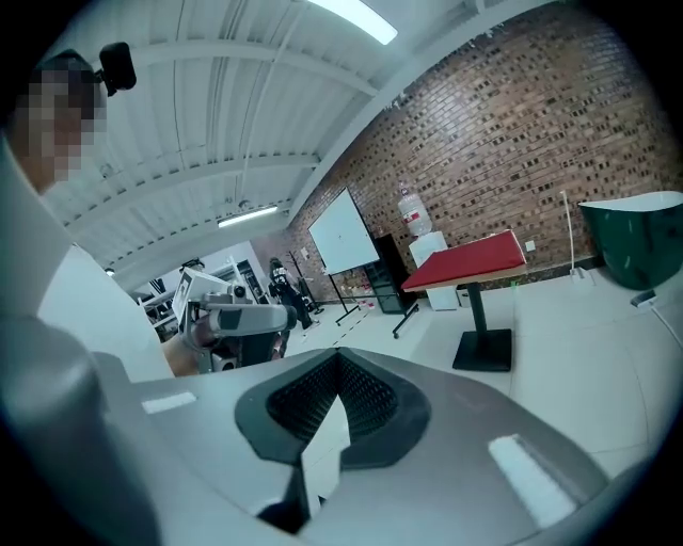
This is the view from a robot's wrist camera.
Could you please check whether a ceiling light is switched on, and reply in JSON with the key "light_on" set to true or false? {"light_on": true}
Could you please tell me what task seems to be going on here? Handling a hand-held gripper indoors
What depth does the camera see the spot at column 354, row 261 at? 2.10 m
Is the spot at column 451, row 336 further back in the scene than the whiteboard @ column 344, row 231? Answer yes or no. No
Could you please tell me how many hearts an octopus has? An octopus has three hearts.
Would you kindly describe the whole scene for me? This is a wide, fisheye view of a bright indoor room with a white ribbed ceiling, a patterned brick wall and a pale floor. A grey gripper fills the foreground, with a person whose face is blurred at the left edge. Further back are a red-topped table on a black base, a whiteboard on a stand, a water dispenser and a large dark green object on the right.
Tell me the distance between the camera and the spot at column 274, row 213. 3.99 m
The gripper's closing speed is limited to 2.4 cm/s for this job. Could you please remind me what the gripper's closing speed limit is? 2.4 cm/s
how far away is the whiteboard @ column 344, row 231 from the spot at column 238, row 139 1.83 m
